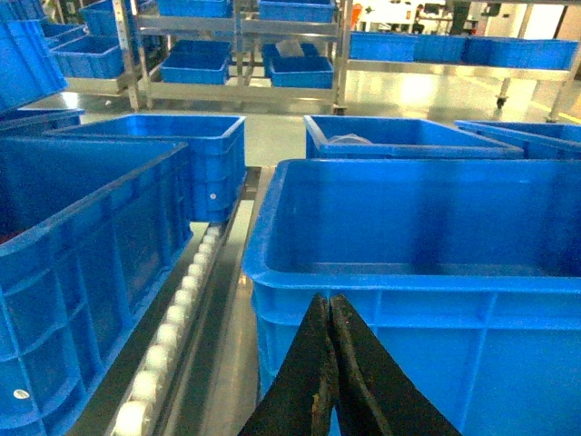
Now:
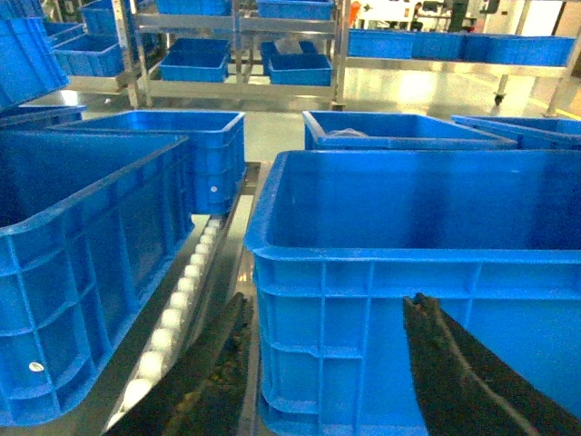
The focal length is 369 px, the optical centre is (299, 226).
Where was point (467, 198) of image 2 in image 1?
[473, 208]
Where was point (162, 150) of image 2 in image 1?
[160, 158]
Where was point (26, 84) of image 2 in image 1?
[23, 88]
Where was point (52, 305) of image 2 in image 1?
[39, 328]
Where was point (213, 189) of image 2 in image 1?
[212, 196]
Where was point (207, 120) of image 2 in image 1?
[207, 124]
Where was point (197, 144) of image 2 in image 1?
[196, 151]
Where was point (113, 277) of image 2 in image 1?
[106, 293]
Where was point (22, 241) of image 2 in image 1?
[4, 264]
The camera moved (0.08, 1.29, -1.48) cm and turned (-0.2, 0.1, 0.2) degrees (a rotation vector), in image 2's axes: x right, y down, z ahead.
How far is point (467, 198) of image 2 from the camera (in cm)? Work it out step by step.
Same point in image 1: (473, 208)
Lens distortion: small
Without the rotation = (473, 208) rotated by (0.2, -0.1, -0.2) degrees = (472, 206)
Shift in y = 206 − 198 = 8 px, too small to triangulate
Depth ≈ 53.7 cm
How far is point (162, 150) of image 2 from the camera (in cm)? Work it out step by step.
Same point in image 1: (160, 158)
Lens distortion: small
Without the rotation = (160, 158) rotated by (0.2, -0.1, -0.2) degrees = (159, 157)
Shift in y = 157 − 150 = 7 px, too small to triangulate
Depth ≈ 49.4 cm
